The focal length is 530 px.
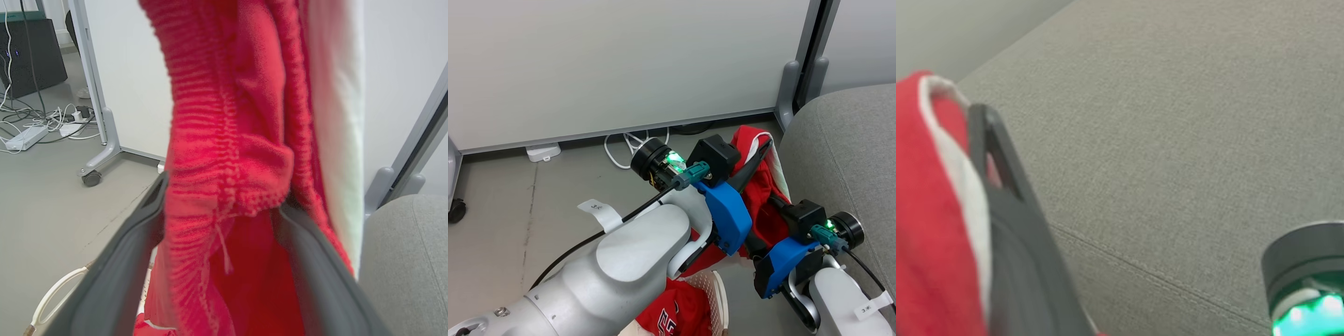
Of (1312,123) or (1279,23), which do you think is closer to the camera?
(1312,123)

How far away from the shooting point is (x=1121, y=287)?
43.4cm

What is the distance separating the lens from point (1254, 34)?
2.141 ft

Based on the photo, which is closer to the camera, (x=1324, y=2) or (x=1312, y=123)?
(x=1312, y=123)

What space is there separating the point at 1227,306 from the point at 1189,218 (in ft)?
0.227

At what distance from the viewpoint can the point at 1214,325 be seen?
0.412m

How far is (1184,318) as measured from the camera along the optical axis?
1.370 feet

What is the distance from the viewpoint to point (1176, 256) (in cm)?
43.1

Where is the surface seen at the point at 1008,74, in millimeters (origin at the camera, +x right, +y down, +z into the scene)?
(-130, -112, 617)

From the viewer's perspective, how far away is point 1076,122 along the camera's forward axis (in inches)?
20.91

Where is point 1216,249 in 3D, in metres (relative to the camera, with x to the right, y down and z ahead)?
(0.067, 0.058, 0.429)

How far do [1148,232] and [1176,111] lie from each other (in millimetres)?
146

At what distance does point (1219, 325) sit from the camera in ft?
1.345

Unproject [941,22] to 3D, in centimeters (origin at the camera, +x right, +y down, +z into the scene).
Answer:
(-31.4, -26.0, 88.3)

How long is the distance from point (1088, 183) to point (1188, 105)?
13.8cm

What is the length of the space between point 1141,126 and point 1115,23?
9.22 inches

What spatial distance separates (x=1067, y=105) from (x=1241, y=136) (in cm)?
16.7

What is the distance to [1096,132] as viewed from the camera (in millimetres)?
518

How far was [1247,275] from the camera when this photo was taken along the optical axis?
41.8 cm

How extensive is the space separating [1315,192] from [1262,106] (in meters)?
0.113
